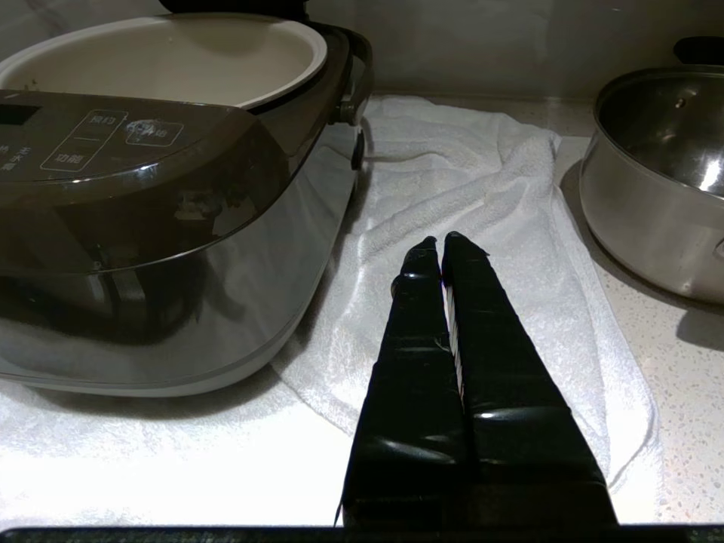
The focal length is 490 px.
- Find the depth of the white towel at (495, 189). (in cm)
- Estimated at 48.2 centimetres.
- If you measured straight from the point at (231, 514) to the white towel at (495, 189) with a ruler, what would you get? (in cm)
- 36.4 centimetres or so.
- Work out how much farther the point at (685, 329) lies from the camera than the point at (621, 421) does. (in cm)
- 4.9 centimetres more distance.
